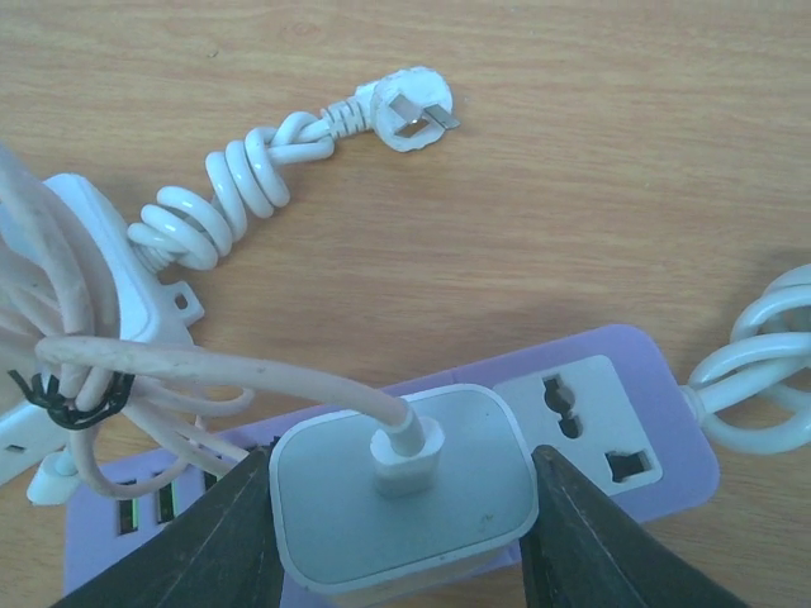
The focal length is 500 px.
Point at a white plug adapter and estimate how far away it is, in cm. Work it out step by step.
Position in the image: (418, 507)
Opposite edges: (275, 527), (533, 463)
Size in pixels = sqrt((533 - 275)^2 + (527 - 463)^2) = 266 px
True size ≈ 4.3 cm
Depth = focal length * true size / size in pixels = 500 * 4.3 / 266 = 8.1 cm
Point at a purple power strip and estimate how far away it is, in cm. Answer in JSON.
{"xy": [634, 424], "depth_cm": 12.4}
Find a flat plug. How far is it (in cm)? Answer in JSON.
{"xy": [412, 114], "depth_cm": 19.1}
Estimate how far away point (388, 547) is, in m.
0.077
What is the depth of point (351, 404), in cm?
7.0
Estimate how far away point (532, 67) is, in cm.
22.6
